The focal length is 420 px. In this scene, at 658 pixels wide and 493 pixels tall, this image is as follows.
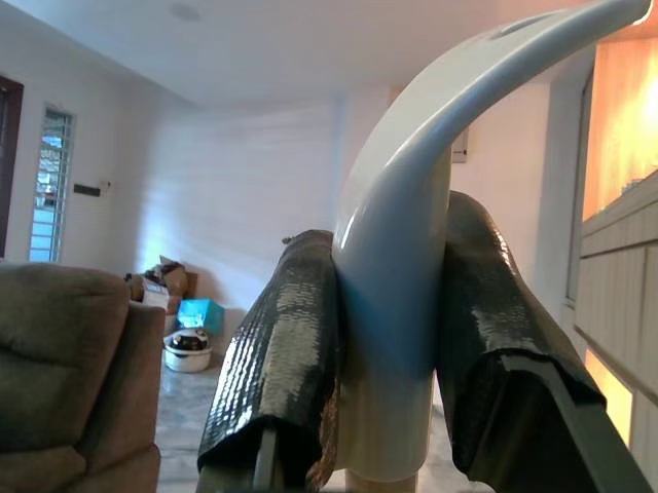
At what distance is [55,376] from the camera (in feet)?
2.955

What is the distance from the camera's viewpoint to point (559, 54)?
0.060 m

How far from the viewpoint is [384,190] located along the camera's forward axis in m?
0.066

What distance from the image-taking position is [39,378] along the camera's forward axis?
0.897m

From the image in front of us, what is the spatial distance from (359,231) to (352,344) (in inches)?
0.92

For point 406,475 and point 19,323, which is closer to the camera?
point 406,475

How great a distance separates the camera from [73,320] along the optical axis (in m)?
0.925

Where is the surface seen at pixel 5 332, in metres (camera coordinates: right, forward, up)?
(-0.734, 0.942, -0.209)

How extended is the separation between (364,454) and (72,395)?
3.398 ft

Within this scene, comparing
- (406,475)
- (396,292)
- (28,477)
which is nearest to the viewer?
(396,292)

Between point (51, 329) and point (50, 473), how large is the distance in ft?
0.959

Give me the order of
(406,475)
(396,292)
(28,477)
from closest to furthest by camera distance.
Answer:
1. (396,292)
2. (406,475)
3. (28,477)

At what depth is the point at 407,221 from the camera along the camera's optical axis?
0.067 meters

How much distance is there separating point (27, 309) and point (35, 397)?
0.639 feet

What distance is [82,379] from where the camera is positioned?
920mm

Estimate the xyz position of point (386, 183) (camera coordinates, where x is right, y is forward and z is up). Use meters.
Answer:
(0.009, 0.066, 0.009)

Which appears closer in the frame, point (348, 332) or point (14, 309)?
point (348, 332)

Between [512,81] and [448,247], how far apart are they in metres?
0.030

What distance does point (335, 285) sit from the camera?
0.243 ft

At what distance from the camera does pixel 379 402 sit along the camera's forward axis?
84mm

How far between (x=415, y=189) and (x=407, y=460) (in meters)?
0.064

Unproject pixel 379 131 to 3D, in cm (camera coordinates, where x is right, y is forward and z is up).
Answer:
(0.9, 7.9, 2.0)
